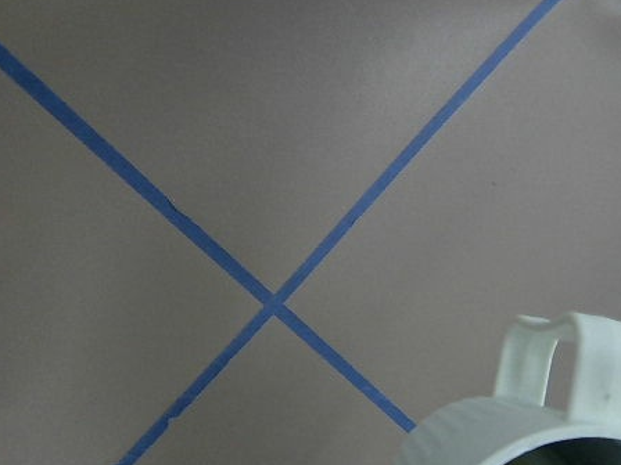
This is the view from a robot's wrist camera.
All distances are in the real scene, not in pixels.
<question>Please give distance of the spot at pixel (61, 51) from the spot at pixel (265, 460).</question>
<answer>~12.0 inches.</answer>
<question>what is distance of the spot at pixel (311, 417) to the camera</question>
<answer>~18.9 inches.</answer>
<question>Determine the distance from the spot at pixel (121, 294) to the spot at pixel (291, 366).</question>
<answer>~5.2 inches.</answer>
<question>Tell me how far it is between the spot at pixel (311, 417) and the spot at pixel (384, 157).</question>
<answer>~7.9 inches.</answer>
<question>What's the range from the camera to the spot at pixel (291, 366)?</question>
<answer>~18.4 inches.</answer>
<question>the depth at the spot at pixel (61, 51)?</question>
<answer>~14.7 inches.</answer>
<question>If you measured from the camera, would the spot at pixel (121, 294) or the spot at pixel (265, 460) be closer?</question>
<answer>The spot at pixel (121, 294).</answer>
